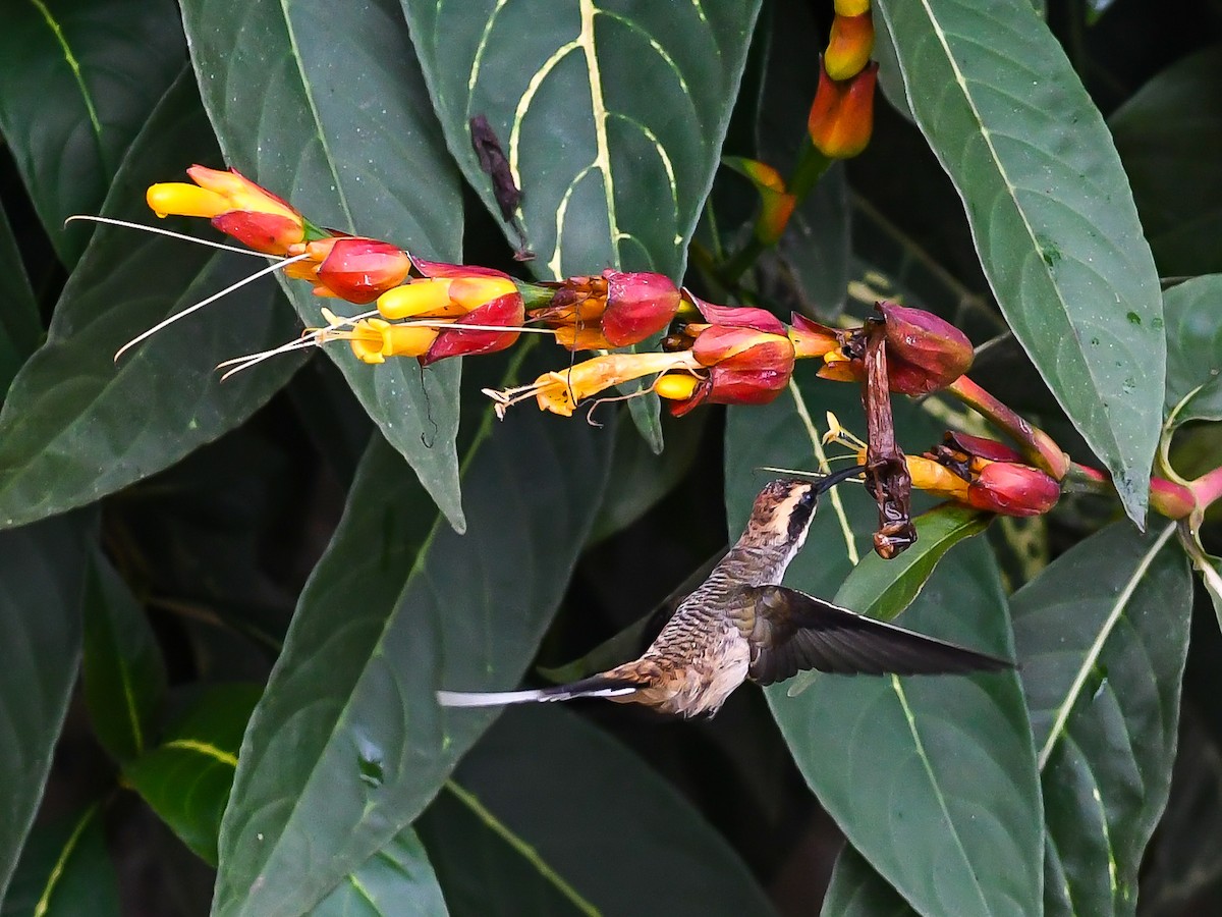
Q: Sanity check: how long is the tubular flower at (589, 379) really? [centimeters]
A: ~4.2 cm.
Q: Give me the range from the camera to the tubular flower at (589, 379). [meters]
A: ~0.369 m.
